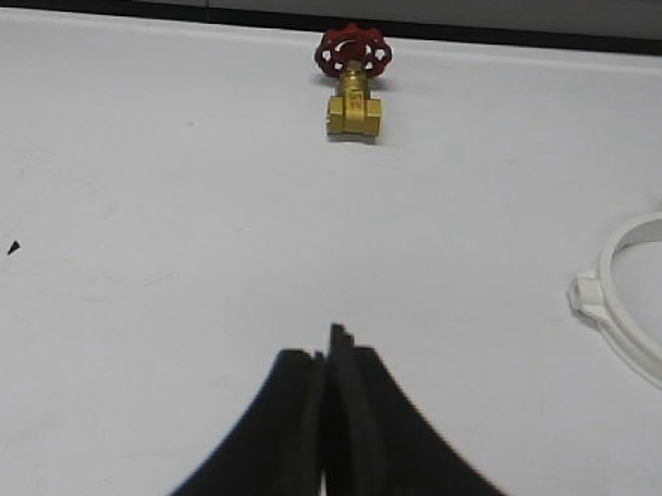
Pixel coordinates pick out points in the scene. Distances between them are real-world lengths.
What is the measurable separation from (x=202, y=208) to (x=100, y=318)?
9.1 centimetres

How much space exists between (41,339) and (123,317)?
0.040 meters

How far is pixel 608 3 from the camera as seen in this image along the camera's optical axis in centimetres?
54.3

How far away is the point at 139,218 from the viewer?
1.370 ft

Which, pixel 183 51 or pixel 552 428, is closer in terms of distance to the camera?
pixel 552 428

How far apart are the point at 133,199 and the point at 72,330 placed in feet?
0.308

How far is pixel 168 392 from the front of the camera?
0.349 m

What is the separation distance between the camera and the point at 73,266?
0.391 meters

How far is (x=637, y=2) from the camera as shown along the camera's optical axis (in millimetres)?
541

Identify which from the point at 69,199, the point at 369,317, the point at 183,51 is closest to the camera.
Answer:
the point at 369,317

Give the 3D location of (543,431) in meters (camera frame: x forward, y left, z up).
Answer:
(0.356, -0.102, -0.087)

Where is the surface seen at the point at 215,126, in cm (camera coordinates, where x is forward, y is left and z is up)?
(47.6, 7.5, 8.0)

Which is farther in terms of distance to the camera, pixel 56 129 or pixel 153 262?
pixel 56 129

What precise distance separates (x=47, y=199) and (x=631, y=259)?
34.1 cm

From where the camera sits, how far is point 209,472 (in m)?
0.083

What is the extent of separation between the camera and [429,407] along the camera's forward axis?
35.9 centimetres

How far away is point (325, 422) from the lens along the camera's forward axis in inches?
4.43

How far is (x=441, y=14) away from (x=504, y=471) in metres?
0.354

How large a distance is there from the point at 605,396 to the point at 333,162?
8.23 inches

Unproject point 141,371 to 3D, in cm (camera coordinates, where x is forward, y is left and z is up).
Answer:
(35.5, 9.1, -5.9)

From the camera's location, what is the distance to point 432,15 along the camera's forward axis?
0.556 meters

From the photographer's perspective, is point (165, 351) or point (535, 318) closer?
point (165, 351)

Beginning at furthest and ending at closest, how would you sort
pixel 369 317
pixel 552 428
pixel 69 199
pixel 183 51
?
pixel 183 51 > pixel 69 199 > pixel 369 317 > pixel 552 428
